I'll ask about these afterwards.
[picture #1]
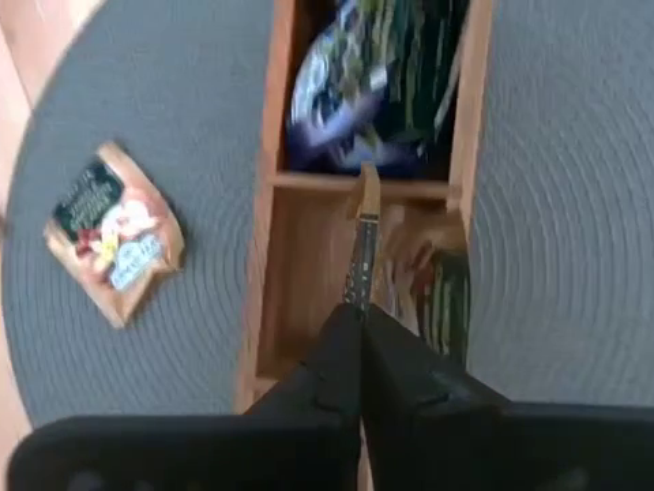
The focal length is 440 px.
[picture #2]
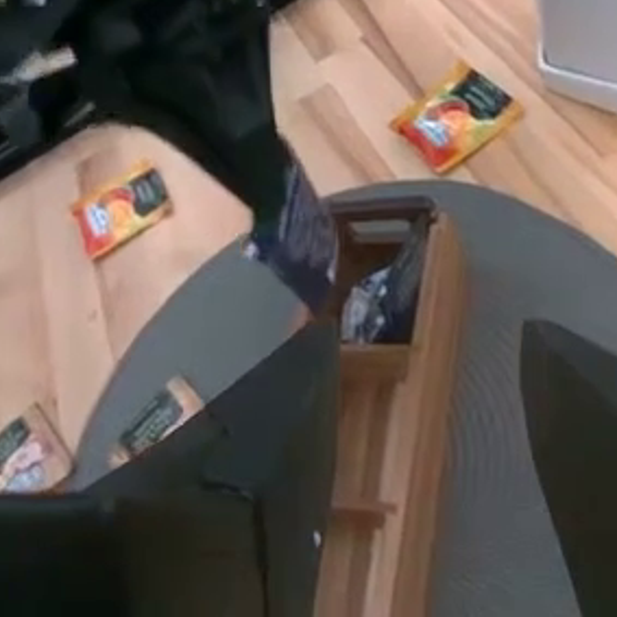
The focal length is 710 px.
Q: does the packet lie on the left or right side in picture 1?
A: left
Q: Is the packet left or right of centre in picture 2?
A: right
